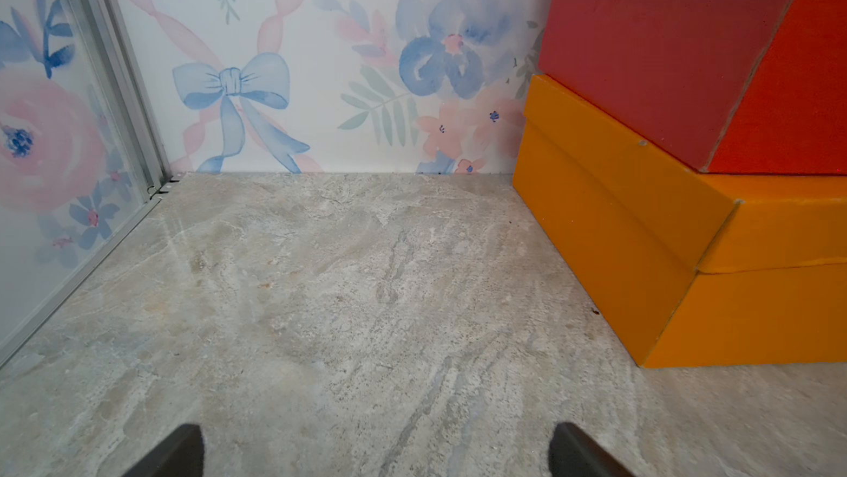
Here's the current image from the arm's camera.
The lateral correction needed for the bottom orange box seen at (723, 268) is to the right.
The along-axis distance from the fingertips to the bottom orange box works out to 9.7 cm.
